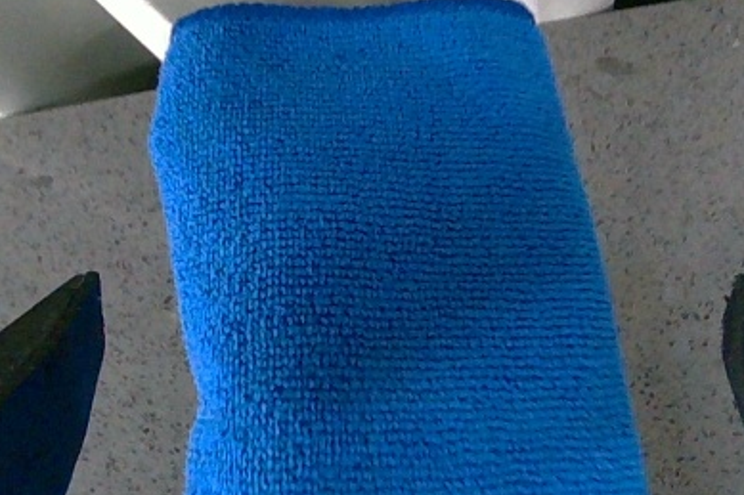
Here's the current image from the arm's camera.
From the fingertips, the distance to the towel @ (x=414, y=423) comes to 62 mm.
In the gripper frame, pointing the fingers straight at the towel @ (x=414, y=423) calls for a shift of 7 mm right and 55 mm down.
